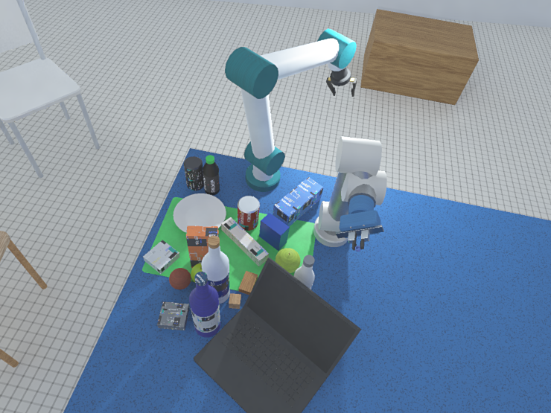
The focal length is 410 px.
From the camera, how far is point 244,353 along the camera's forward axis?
45.44 inches

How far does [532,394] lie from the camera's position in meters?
1.159

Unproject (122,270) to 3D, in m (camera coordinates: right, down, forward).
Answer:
(-0.805, 0.337, 2.138)

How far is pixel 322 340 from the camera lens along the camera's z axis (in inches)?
43.90

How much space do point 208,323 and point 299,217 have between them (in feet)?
1.775

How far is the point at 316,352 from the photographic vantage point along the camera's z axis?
1.132 metres

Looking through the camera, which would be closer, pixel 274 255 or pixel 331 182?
pixel 274 255

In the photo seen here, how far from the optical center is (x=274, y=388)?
3.619 ft

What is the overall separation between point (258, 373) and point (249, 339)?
0.098m

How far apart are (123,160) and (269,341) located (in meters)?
1.858

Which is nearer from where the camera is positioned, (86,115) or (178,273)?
(178,273)

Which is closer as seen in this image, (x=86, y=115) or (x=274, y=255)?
(x=274, y=255)

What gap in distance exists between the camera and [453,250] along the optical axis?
1.446 meters

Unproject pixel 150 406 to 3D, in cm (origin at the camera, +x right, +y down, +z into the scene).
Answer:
(-32.9, 52.5, 106.3)

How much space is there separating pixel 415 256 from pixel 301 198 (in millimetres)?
444

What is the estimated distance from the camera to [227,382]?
1.104 m

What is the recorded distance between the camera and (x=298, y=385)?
1.114 meters
